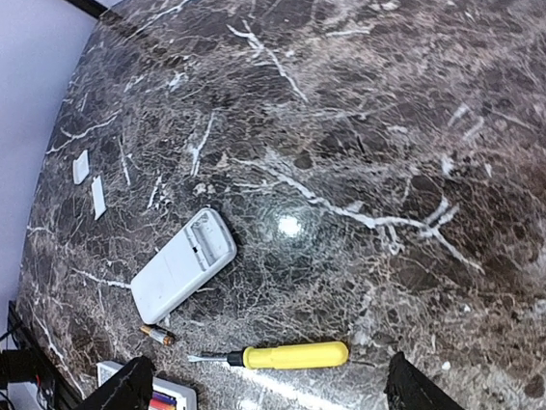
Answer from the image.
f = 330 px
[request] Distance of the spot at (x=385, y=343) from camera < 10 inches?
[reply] yes
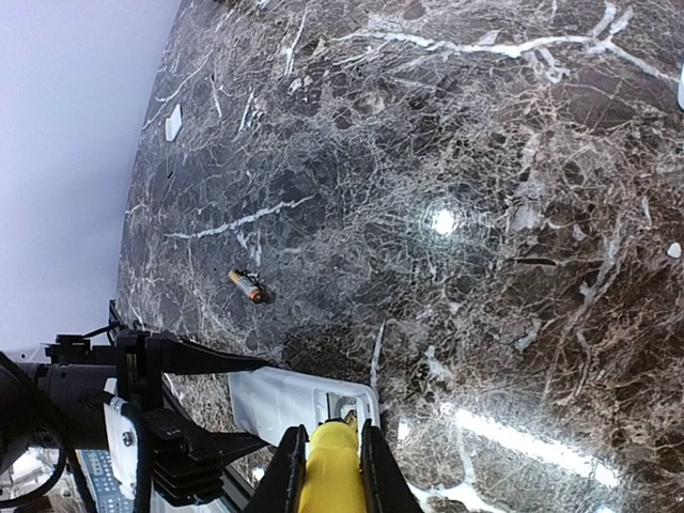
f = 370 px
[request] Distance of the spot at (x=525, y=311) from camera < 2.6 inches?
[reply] no
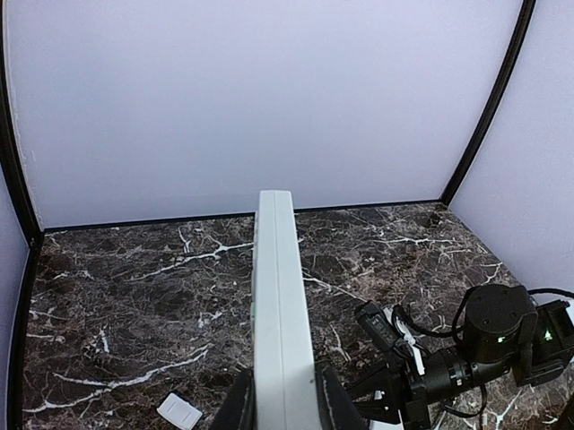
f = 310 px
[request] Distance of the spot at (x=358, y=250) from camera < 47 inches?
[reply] yes
